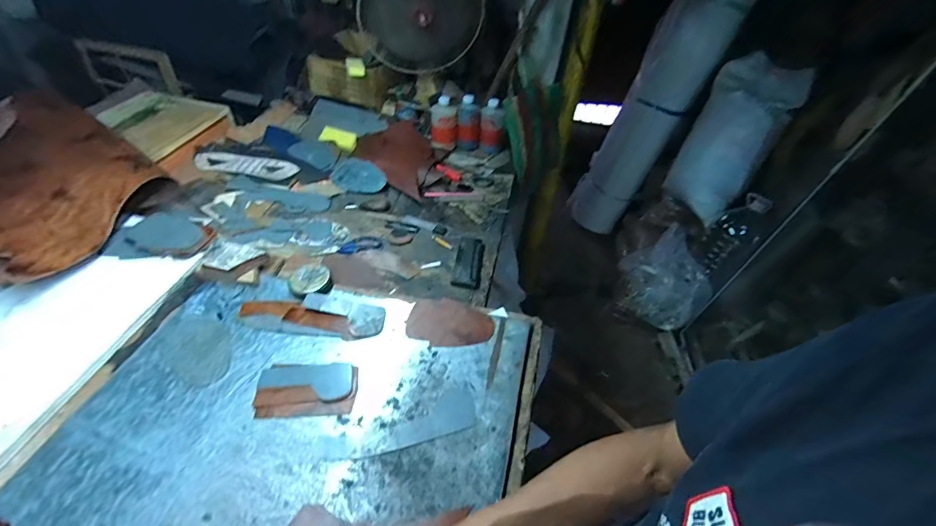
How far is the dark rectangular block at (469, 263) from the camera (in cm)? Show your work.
Endpoints: (471, 237), (464, 289)
Physical size ≈ 11.1 cm
Apparent size = √((471 − 464)² + (289 − 237)²) = 52 px
Focal length ≈ 420 px
Depth = focal length × physical size ÷ apparent size = 420 × 11.1 ÷ 52 = 89.7 cm
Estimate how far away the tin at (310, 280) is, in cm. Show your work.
Endpoints: (287, 281), (332, 281)
Physical size ≈ 8.6 cm
Apparent size = 332 − 287 = 45 px
Depth = focal length × physical size ÷ apparent size = 420 × 8.6 ÷ 45 = 80.3 cm
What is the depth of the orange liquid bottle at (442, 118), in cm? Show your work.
Endpoints: (444, 94), (443, 149)
Physical size ≈ 16.5 cm
Apparent size = √((444 − 443)² + (149 − 94)²) = 55 px
Depth = focal length × physical size ÷ apparent size = 420 × 16.5 ÷ 55 = 126.0 cm
